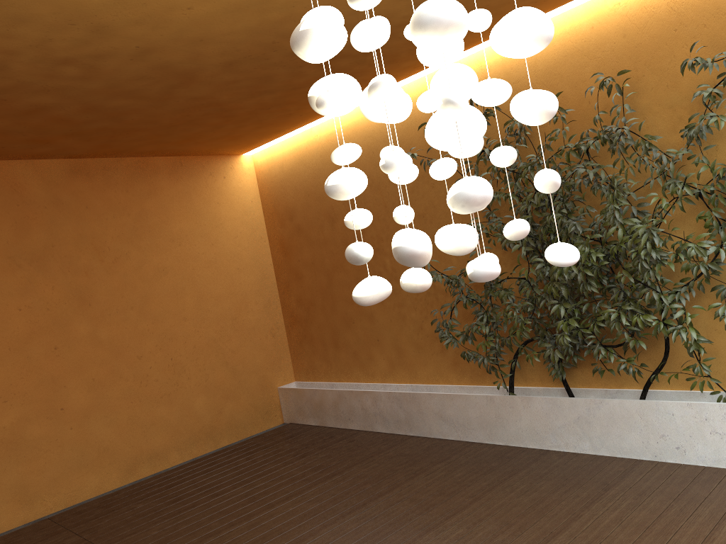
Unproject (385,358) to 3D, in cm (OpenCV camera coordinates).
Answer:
(21, 83, 599)

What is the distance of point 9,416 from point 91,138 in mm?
2374

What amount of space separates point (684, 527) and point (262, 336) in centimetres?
465

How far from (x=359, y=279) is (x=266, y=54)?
2608mm

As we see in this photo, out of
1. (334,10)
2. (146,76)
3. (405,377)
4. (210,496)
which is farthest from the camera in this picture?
(405,377)

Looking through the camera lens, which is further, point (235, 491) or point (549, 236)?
point (235, 491)

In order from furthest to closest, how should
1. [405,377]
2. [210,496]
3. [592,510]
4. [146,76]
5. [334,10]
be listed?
1. [405,377]
2. [210,496]
3. [146,76]
4. [592,510]
5. [334,10]

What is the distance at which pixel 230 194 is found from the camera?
6.80 meters

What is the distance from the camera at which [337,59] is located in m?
4.33

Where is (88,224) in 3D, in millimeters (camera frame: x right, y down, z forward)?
(-2503, -437, 5744)

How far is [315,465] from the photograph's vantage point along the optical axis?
520cm

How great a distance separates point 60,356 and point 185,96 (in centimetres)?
258

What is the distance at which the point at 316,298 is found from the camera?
21.7ft

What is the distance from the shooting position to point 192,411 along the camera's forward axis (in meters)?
6.22

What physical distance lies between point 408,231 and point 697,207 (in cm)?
306

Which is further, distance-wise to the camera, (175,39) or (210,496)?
(210,496)

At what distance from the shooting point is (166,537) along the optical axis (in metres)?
4.23

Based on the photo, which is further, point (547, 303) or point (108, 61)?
point (547, 303)

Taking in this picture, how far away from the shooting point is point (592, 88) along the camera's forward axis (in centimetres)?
381

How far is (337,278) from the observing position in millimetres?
6307

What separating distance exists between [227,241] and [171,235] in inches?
25.0

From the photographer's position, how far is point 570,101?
4.30 meters

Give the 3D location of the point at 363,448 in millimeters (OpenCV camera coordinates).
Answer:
(3, 1519, 5420)
